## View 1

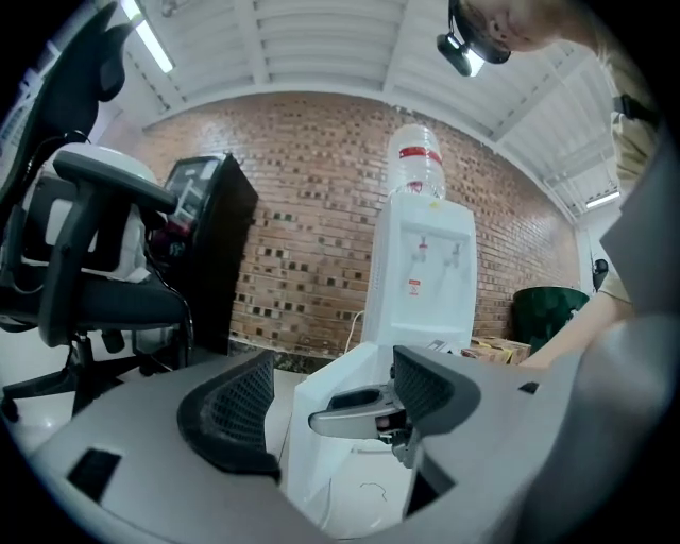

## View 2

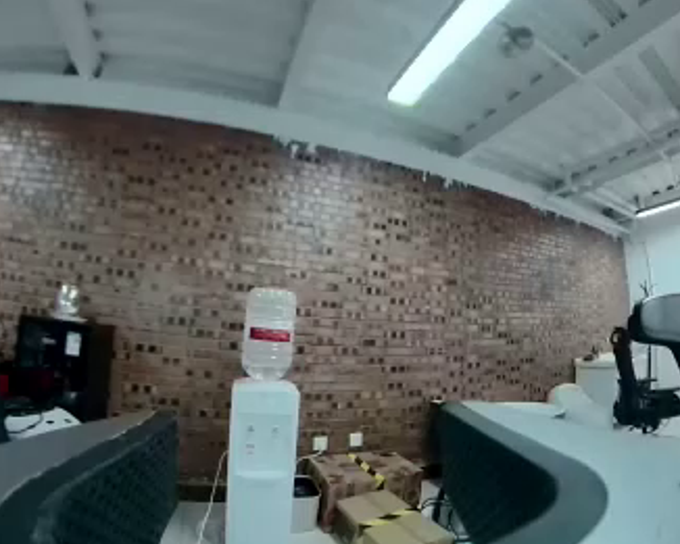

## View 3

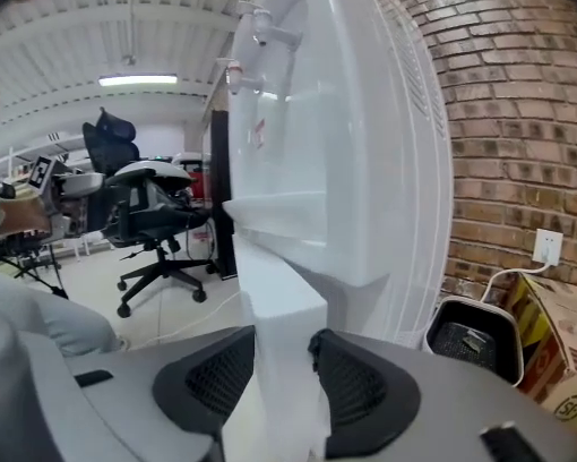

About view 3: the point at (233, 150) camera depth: 30 cm
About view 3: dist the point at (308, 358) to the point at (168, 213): 80 cm
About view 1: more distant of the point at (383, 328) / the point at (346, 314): the point at (346, 314)
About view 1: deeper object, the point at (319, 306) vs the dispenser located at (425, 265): the point at (319, 306)
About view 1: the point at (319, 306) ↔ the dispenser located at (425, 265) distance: 64 cm
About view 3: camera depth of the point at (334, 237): 11 cm
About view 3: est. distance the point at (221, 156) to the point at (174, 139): 354 cm
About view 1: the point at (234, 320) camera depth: 86 cm
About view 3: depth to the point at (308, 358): 9 cm
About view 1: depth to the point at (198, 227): 51 cm
